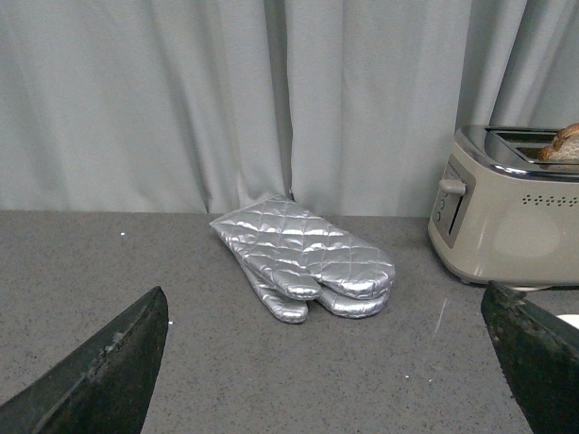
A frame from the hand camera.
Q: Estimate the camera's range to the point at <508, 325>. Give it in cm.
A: 8.7
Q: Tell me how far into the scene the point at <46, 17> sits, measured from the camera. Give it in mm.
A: 517
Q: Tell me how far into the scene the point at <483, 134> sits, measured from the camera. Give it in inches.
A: 21.0
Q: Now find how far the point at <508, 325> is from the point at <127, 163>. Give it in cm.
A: 65.0
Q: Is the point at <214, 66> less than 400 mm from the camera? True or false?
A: False.
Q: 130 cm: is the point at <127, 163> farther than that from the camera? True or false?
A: False.
